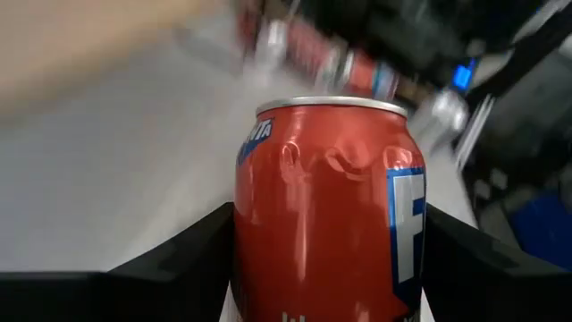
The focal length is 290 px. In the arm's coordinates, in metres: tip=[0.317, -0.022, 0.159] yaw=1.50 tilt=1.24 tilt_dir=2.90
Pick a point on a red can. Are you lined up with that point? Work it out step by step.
Red can: at (326, 210)
Where the gripper would land if lowered vertically: (315, 214)
Offset right in the picture ≈ -0.013 m, after correcting for the viewing angle (in raw pixels, the point is right of the landing spot)
Offset up in the picture ≈ -0.023 m
Picture right, in the arm's axes = (cos(yaw), sin(yaw)) = (cos(1.50), sin(1.50)) = (0.071, 0.997)
Picture up, in the arm's axes = (-sin(yaw), cos(yaw)) = (-0.997, 0.071)
Move = offset right × picture right + offset up × picture up = -0.013 × (0.071, 0.997) + (-0.023) × (-0.997, 0.071) = (0.022, -0.015) m
Goal = tip + move = (0.317, -0.022) + (0.022, -0.015) = (0.339, -0.037) m
Distance to move = √(0.022² + (-0.015)²) = 0.027 m
Lined up (within 0.02 m)? 0.027 ≥ 0.02, so no
